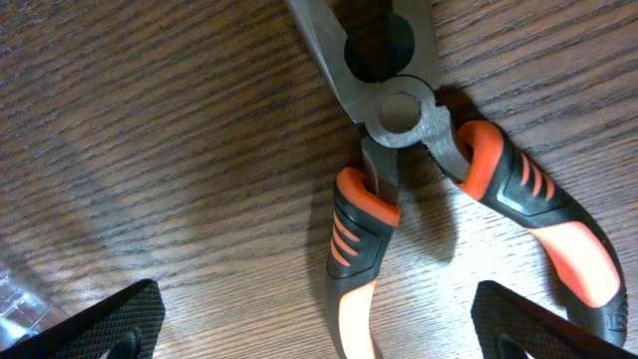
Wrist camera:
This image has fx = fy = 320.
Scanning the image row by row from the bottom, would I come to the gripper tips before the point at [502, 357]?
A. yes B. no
B. no
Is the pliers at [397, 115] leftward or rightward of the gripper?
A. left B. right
B. right
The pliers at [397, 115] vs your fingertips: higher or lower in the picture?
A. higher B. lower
A. higher
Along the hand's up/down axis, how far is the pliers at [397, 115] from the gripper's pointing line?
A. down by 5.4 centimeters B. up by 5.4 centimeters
B. up by 5.4 centimeters
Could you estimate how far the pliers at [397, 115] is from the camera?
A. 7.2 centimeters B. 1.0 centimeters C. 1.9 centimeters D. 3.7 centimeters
A. 7.2 centimeters
